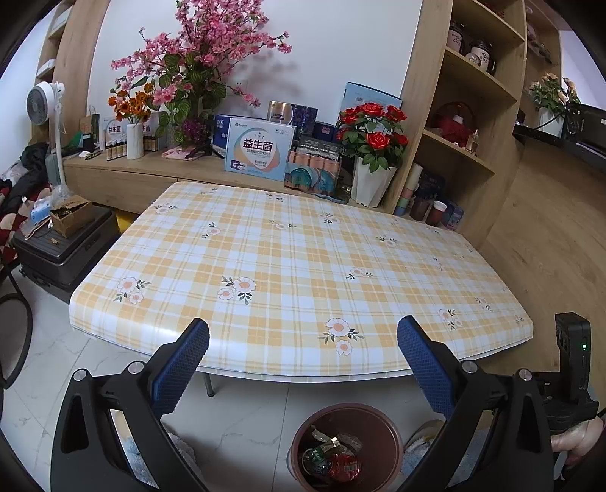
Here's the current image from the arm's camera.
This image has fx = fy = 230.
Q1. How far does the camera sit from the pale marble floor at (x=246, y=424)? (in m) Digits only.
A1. 0.565

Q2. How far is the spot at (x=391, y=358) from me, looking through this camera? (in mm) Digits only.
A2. 329

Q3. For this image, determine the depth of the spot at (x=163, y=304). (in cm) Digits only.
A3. 31.2

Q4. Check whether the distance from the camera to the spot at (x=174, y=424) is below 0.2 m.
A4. no

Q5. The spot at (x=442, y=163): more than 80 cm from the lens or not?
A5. yes

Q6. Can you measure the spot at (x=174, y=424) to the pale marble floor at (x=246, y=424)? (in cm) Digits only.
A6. 23.4

